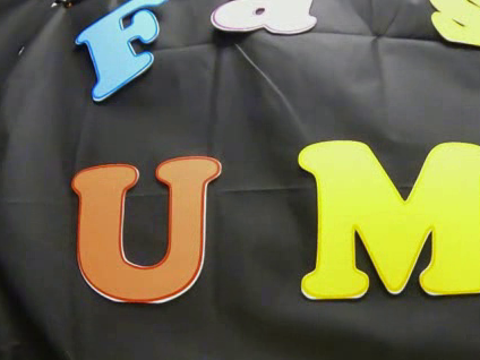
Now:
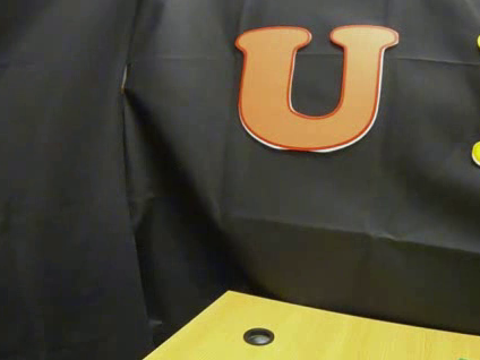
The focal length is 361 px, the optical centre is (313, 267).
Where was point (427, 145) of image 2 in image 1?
[256, 285]
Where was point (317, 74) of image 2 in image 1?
[146, 217]
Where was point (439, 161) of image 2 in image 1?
[270, 301]
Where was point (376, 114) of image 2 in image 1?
[203, 259]
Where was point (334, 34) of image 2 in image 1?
[160, 170]
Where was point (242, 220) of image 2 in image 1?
out of view
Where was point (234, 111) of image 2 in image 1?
[74, 262]
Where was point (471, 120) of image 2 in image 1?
[297, 251]
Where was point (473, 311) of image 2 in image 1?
out of view
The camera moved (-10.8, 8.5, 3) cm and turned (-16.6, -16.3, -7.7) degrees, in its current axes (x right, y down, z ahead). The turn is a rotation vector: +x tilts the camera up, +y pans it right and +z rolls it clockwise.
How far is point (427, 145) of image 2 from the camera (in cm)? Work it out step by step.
In image 1: (256, 285)
Lens distortion: too large to triangulate
Depth ≈ 54.0 cm
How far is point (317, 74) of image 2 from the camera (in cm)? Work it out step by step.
In image 1: (146, 217)
Lens distortion: too large to triangulate
Depth ≈ 54.9 cm
